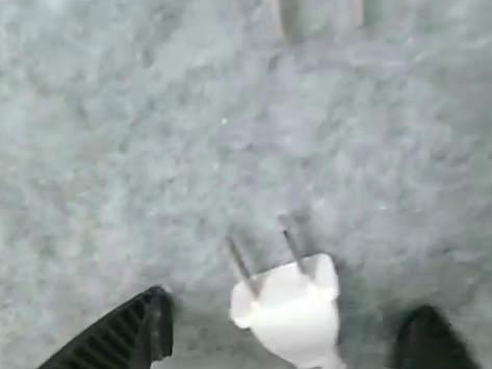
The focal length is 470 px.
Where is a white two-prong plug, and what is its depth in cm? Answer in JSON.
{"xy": [288, 311], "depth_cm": 11.5}
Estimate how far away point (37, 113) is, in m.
0.107
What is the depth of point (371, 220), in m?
0.117
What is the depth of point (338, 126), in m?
0.106
